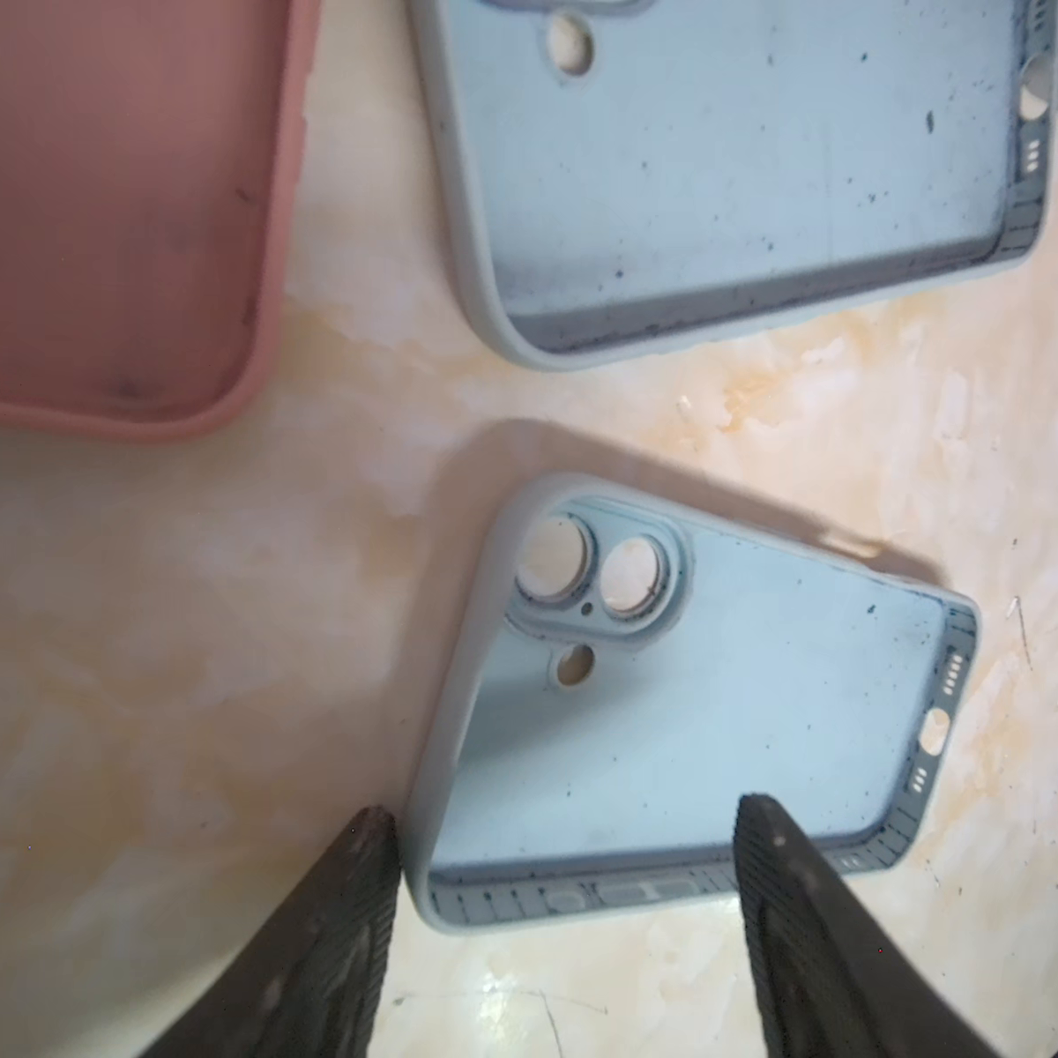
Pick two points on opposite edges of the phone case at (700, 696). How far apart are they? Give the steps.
Real size ≈ 7.6 cm
Endpoints: (638, 905), (751, 528)
Size in pixels = √((751 − 638)² + (905 − 528)²) = 394 px
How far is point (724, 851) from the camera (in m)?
0.14
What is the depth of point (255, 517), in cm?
8.1
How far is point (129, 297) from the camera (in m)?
0.07
